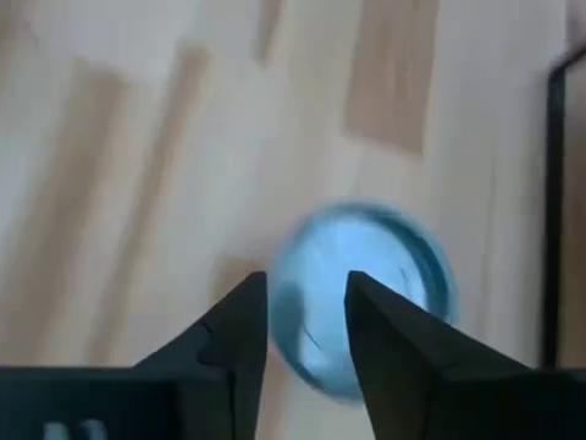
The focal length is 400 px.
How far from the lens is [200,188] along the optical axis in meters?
0.181

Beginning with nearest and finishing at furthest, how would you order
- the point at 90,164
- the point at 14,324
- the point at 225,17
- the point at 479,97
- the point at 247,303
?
1. the point at 247,303
2. the point at 14,324
3. the point at 90,164
4. the point at 225,17
5. the point at 479,97

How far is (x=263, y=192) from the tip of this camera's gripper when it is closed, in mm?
86

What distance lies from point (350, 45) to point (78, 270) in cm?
18.4

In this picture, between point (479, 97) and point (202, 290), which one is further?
point (479, 97)

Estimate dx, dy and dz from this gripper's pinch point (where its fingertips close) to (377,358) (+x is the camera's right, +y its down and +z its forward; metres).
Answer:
(0.012, 0.010, -0.028)

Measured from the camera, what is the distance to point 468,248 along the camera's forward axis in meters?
0.201

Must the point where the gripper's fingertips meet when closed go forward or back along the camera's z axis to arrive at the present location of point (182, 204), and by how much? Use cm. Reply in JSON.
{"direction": "forward", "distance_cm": 6.7}

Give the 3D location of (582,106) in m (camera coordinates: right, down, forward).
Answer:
(0.164, -0.064, 0.229)

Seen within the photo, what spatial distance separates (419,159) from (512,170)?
5.6 cm

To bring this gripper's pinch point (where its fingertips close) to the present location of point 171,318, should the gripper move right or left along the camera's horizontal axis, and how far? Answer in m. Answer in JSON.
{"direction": "left", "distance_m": 0.057}

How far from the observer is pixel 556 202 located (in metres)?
0.219

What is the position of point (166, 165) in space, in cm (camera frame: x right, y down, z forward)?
(-5.9, -2.5, 18.0)

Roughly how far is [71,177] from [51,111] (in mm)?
34

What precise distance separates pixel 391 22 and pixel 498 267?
153 mm

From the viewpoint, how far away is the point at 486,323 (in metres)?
0.192

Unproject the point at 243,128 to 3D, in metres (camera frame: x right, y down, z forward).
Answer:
(-0.025, -0.045, 0.195)

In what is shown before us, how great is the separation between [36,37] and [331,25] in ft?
0.507

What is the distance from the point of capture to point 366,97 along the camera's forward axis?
8.57 inches

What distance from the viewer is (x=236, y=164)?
188 millimetres

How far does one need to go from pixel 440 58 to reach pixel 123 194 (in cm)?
19.5

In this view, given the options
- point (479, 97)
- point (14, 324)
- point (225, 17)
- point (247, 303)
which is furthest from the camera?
point (479, 97)

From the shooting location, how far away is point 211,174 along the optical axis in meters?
0.184

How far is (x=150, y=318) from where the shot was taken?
161mm

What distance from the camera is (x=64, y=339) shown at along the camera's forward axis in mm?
152

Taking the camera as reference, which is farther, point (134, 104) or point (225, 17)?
point (225, 17)

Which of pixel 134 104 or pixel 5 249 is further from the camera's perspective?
pixel 134 104
